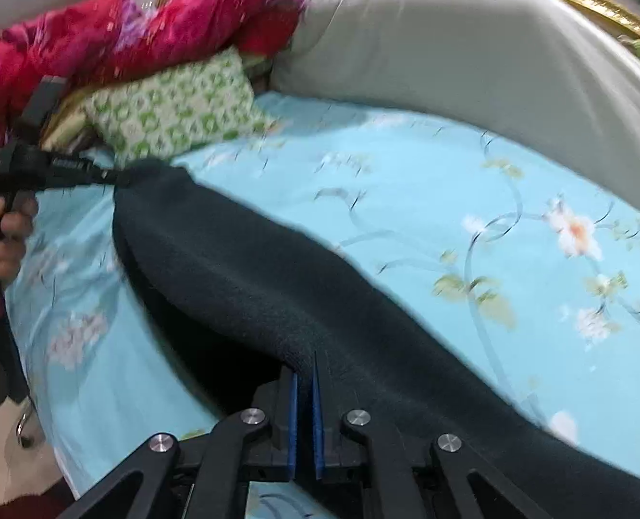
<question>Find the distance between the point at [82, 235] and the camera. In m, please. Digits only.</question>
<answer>0.309</answer>
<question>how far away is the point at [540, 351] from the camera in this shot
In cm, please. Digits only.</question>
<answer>16.9</answer>
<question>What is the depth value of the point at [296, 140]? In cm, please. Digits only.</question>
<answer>49.9</answer>
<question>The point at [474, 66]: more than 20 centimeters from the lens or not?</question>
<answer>yep</answer>
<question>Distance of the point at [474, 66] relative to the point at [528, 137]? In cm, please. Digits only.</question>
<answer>15.5</answer>
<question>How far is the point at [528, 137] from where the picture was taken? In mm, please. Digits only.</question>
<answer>392</answer>
